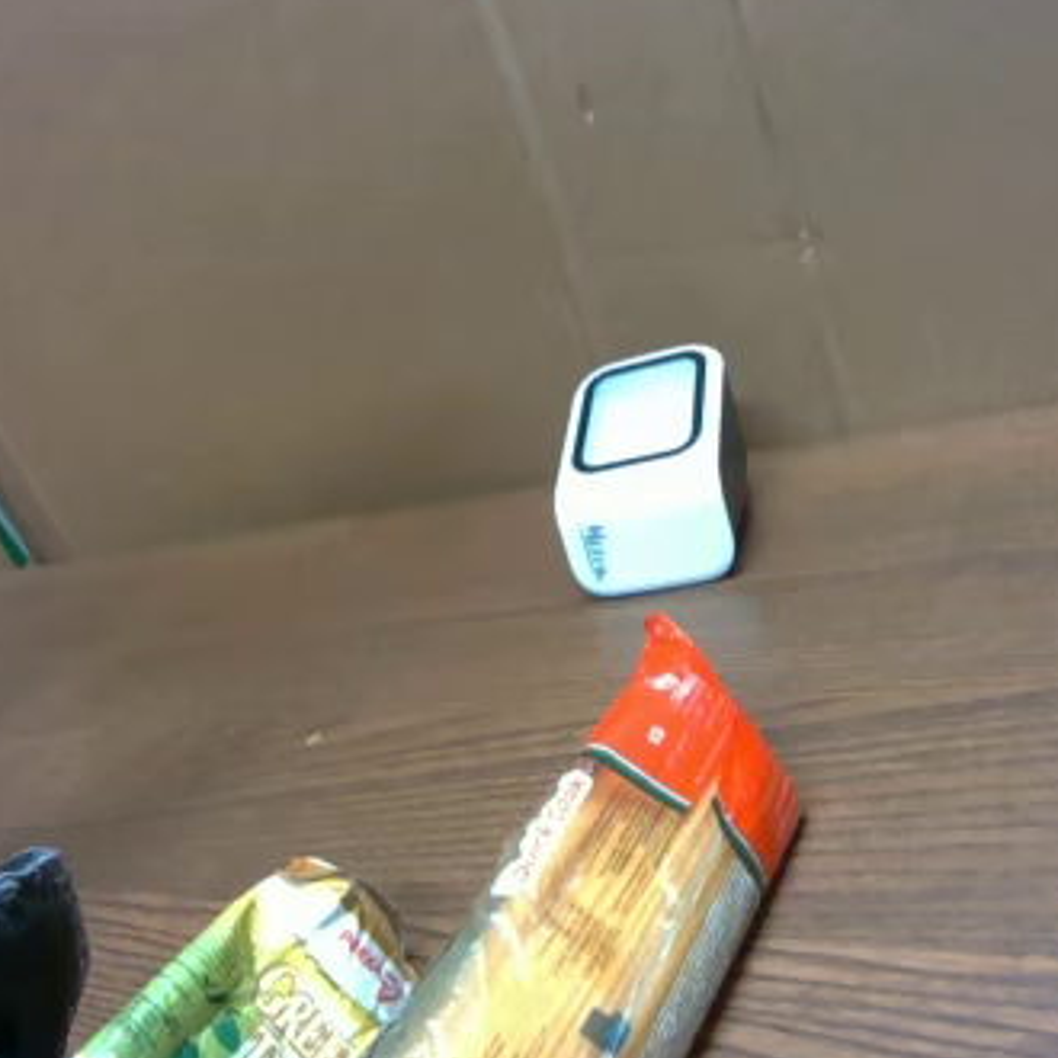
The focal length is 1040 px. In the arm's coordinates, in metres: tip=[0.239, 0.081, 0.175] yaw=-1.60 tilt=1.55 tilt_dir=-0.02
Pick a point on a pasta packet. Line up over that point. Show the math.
Pasta packet: at (562, 1001)
Spot straight below the gripper: below the picture
Error right in the picture ≈ -0.055 m
Error up in the picture ≈ 0.118 m
Picture right, in the arm's axes = (cos(yaw), sin(yaw)) = (cos(-1.60), sin(-1.60)) = (-0.029, -1.000)
Picture up, in the arm's axes = (-sin(yaw), cos(yaw)) = (1.000, -0.029)
Move = error right × picture right + error up × picture up = -0.055 × (-0.029, -1.000) + 0.118 × (1.000, -0.029) = (0.120, 0.052) m
Target = tip + move = (0.239, 0.081) + (0.120, 0.052) = (0.359, 0.133) m
Distance to move = √(0.120² + 0.052²) = 0.131 m
Lined up to begin with (within 0.02 m)? 0.131 ≥ 0.02, so no
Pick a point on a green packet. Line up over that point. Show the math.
Green packet: at (261, 1011)
Spot straight below the gripper: below the picture
Error right in the picture ≈ -0.156 m
Error up in the picture ≈ 0.147 m
Picture right, in the arm's axes = (cos(yaw), sin(yaw)) = (cos(-1.60), sin(-1.60)) = (-0.029, -1.000)
Picture up, in the arm's axes = (-sin(yaw), cos(yaw)) = (1.000, -0.029)
Move = error right × picture right + error up × picture up = -0.156 × (-0.029, -1.000) + 0.147 × (1.000, -0.029) = (0.152, 0.152) m
Target = tip + move = (0.239, 0.081) + (0.152, 0.152) = (0.391, 0.233) m
Distance to move = √(0.152² + 0.152²) = 0.215 m
Lined up to begin with (within 0.02 m)? 0.215 ≥ 0.02, so no
